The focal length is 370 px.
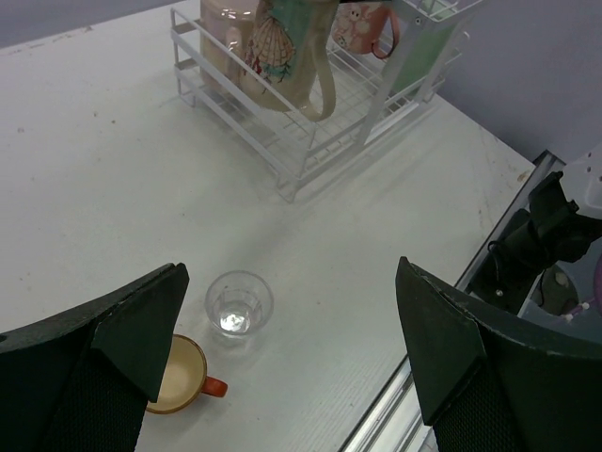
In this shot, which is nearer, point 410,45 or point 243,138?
point 410,45

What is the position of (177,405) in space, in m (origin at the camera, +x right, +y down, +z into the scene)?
(-0.107, 0.145, 0.299)

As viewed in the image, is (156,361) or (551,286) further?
(551,286)

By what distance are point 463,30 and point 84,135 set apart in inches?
20.53

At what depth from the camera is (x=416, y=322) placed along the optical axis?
0.406 feet

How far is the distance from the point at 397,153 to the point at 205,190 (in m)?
0.32

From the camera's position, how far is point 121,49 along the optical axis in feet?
1.92

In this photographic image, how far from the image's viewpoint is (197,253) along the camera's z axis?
1.414 ft

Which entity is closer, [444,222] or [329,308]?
[329,308]

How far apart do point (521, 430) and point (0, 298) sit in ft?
1.48

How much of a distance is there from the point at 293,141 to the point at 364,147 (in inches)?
7.61

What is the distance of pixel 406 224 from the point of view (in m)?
0.53

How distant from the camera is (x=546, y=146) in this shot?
0.69 metres

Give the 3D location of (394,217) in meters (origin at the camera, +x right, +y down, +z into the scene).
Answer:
(0.127, -0.017, 0.532)

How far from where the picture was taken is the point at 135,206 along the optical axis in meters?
0.45

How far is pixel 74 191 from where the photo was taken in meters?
0.43

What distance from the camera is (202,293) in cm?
40.8

